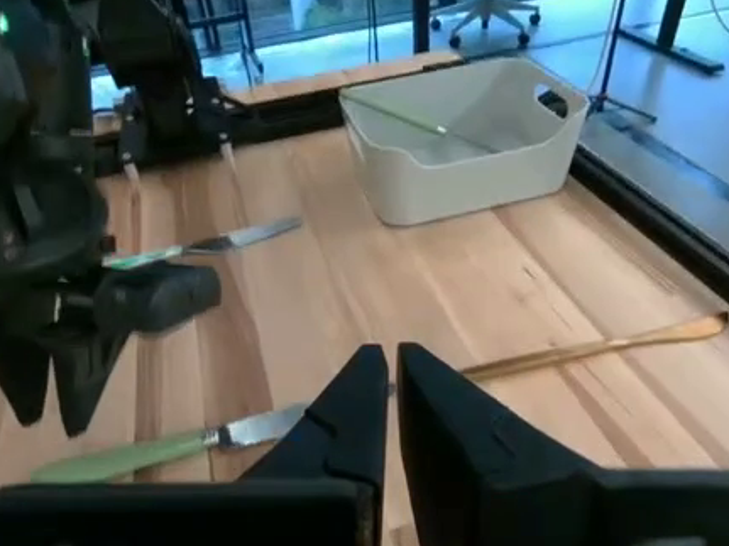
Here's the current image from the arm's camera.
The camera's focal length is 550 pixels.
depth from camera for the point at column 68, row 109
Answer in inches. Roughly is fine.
Approximately 9 inches.
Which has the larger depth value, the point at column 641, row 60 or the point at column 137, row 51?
The point at column 641, row 60.
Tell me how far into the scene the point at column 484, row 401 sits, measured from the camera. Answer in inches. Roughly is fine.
Approximately 3 inches.
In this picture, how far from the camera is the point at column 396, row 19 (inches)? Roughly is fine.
Approximately 127 inches.
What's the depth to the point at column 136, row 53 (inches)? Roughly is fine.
Approximately 21 inches.
